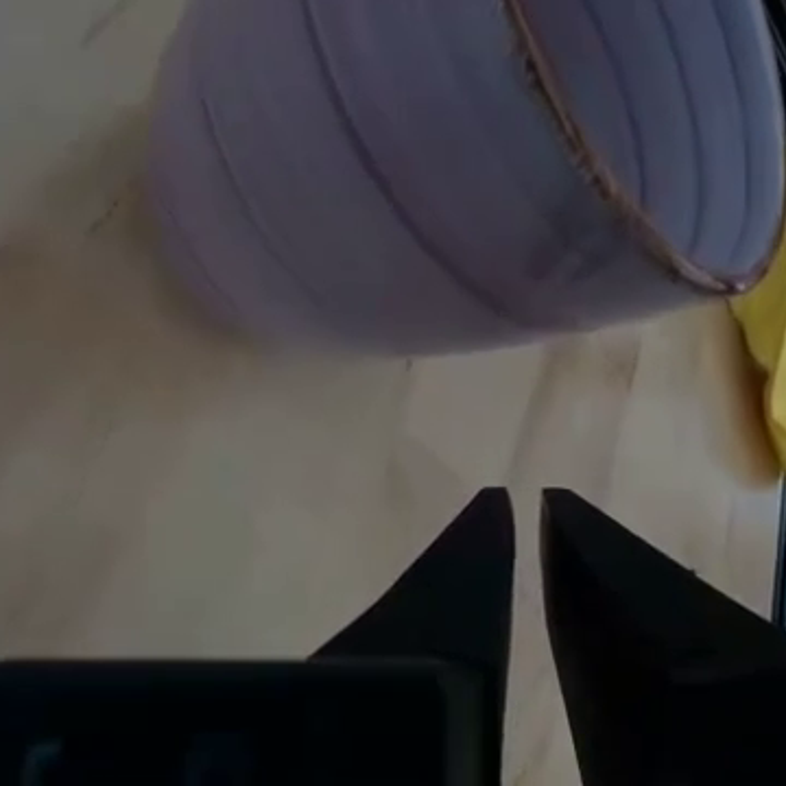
- wrist cam up-down from the gripper axis to the cup at (x=463, y=175): Up by 52 mm.
- the cup at (x=463, y=175) lateral side vs the fingertips: Left.
